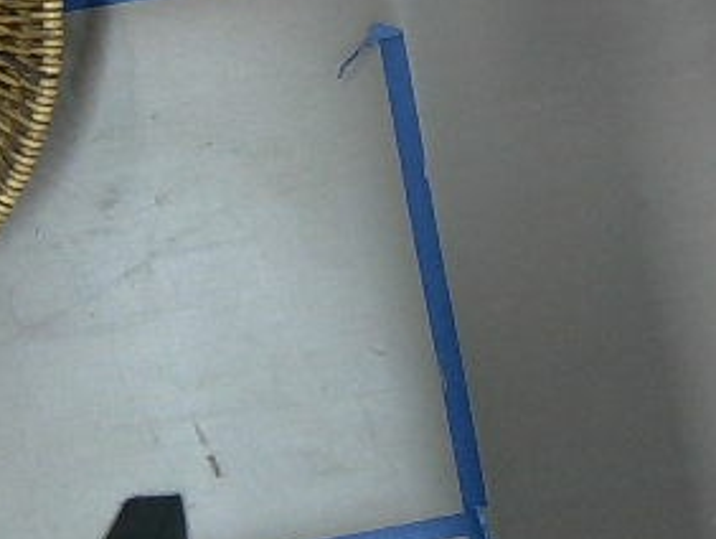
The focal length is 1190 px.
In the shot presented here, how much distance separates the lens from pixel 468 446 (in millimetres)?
490

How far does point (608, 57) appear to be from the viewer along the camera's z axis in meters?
0.448

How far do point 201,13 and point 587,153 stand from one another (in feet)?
0.519

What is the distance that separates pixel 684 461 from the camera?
491mm

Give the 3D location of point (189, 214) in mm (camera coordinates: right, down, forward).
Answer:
(-65, -22, 467)

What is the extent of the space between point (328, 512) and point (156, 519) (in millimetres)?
365

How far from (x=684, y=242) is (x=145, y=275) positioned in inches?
8.38

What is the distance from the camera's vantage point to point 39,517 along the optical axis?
50.0 centimetres

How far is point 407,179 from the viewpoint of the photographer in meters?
0.462

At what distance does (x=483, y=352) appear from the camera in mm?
480

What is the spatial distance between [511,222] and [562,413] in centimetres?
8.2

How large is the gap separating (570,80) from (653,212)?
0.207 feet

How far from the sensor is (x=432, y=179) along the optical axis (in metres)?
0.462

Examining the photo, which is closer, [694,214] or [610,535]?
[694,214]

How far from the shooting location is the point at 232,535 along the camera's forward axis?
50.1 centimetres

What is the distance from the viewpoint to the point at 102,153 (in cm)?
46.1

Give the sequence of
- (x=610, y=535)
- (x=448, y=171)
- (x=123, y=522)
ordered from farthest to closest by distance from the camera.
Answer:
(x=610, y=535), (x=448, y=171), (x=123, y=522)

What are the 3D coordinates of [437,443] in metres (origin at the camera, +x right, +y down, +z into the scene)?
(0.033, 0.070, 0.490)

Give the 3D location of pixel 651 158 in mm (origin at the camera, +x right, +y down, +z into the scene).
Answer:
(115, -43, 458)

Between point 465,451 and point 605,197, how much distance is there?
11.8 centimetres

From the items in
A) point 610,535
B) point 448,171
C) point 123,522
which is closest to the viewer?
point 123,522

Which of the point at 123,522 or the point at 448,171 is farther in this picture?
the point at 448,171
